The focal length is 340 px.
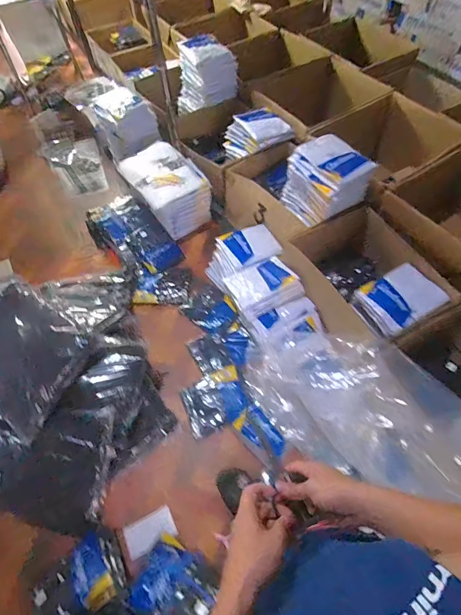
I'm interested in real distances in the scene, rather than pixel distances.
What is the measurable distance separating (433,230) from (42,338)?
5.447ft

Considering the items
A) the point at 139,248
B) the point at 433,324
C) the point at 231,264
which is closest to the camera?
the point at 433,324

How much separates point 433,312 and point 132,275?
4.852ft

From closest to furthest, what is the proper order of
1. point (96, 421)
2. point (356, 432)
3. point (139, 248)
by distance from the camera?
point (356, 432) → point (96, 421) → point (139, 248)

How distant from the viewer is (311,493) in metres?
0.501

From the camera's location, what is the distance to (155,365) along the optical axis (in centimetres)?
161.6

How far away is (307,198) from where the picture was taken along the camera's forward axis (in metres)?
1.639

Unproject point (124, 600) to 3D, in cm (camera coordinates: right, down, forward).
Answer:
(-33.5, 92.4, 108.3)

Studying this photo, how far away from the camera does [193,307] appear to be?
175.9 cm

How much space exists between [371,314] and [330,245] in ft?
1.636

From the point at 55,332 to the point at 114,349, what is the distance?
23.1 centimetres

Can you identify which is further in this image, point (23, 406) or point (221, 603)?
point (23, 406)

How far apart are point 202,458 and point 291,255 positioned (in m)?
0.990

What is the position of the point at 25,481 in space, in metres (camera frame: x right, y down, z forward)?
(-0.768, 0.653, 1.288)

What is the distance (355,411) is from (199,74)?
2113mm

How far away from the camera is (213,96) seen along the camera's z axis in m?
2.254

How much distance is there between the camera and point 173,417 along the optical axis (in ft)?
4.812

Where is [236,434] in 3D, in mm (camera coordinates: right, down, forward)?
(27, 535, 1445)

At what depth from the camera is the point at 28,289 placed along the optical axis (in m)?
1.506

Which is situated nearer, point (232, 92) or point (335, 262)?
point (335, 262)

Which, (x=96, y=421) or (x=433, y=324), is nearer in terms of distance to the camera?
(x=96, y=421)

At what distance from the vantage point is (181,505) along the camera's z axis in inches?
53.29

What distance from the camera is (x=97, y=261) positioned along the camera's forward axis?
2005mm
